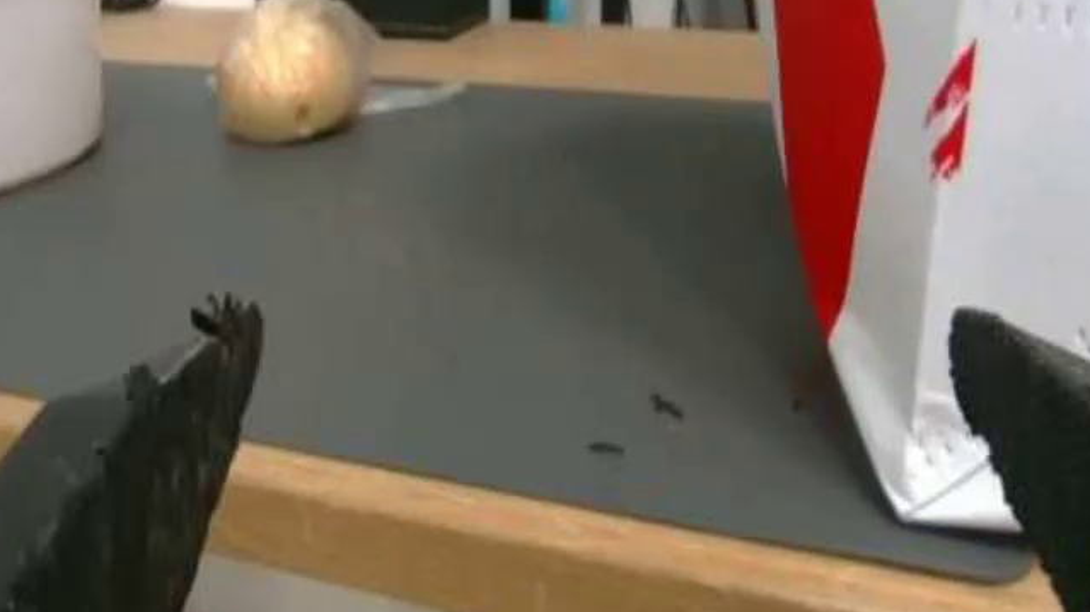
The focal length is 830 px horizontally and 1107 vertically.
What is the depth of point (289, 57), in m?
0.483
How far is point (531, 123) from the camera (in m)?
0.541
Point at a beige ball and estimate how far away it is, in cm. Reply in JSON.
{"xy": [290, 62], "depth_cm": 48.3}
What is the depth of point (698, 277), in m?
0.355
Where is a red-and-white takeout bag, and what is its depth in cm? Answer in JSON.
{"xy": [1084, 98], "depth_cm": 19.2}
